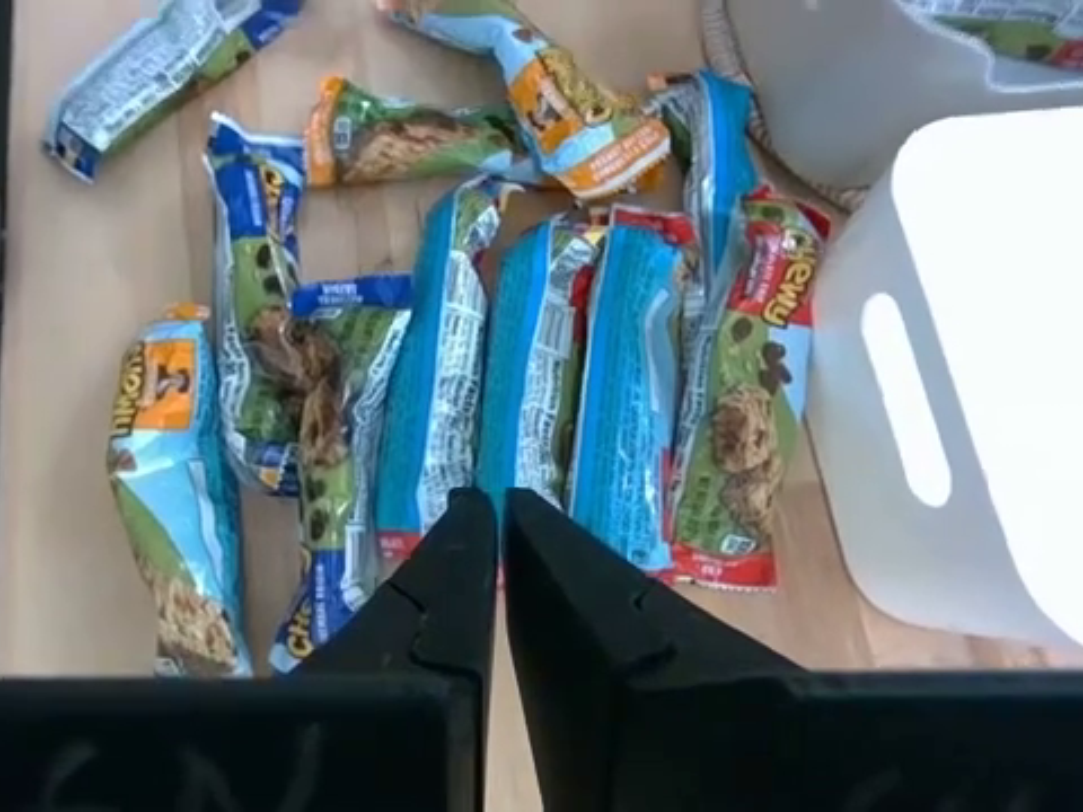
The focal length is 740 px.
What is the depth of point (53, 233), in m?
0.267
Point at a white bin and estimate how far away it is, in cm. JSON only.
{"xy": [1005, 477], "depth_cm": 16.7}
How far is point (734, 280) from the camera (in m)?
0.230
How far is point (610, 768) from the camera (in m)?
0.062
